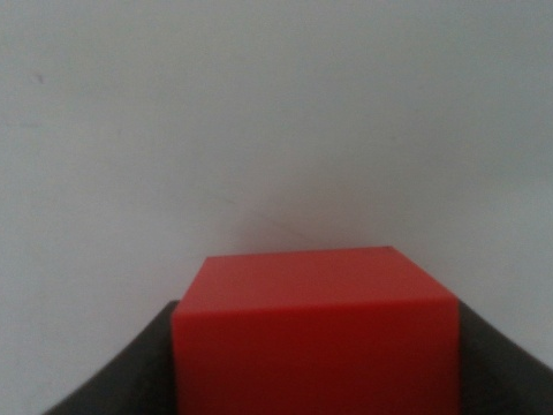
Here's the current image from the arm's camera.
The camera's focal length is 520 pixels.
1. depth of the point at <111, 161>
Maybe 15.0 cm.
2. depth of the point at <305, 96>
Maybe 15.1 cm.
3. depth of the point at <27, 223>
Maybe 14.9 cm.
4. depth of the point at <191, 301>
Maybe 10.6 cm.
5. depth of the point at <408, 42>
Maybe 15.3 cm.
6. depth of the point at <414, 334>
Maybe 9.9 cm.
